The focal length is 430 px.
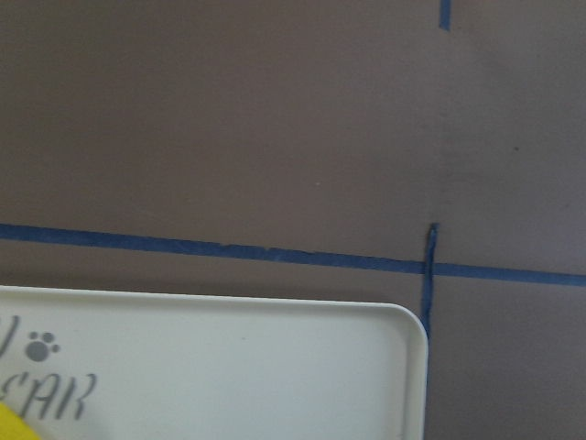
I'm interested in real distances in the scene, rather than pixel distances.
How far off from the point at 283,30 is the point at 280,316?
22.0 cm

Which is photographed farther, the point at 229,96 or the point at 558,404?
the point at 558,404

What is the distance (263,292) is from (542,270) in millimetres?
246

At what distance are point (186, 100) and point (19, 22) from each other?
12.1cm

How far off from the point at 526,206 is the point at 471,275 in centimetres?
8.3

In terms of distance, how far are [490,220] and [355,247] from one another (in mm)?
125

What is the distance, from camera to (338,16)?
13.64 inches

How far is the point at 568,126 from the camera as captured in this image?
1.282 feet

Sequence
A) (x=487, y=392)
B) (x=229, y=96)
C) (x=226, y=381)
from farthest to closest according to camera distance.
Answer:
(x=487, y=392) → (x=229, y=96) → (x=226, y=381)

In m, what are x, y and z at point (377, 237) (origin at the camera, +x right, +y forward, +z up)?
(0.067, 0.336, -0.012)

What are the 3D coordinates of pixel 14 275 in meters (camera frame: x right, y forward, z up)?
(-0.180, 0.274, -0.034)

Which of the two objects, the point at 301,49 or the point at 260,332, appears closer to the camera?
the point at 260,332

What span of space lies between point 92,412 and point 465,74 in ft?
1.272

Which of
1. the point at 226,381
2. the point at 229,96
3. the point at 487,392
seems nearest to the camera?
the point at 226,381

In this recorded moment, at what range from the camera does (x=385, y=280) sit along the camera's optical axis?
0.334 m

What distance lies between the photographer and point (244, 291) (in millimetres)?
308

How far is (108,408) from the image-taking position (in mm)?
278

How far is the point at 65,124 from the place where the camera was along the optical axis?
0.290 m

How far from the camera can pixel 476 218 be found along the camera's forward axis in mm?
359

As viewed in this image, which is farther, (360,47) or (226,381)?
(360,47)

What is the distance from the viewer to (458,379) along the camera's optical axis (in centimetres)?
34.2

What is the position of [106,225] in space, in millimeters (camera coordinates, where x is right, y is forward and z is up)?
(-127, 290, -2)

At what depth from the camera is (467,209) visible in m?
0.358
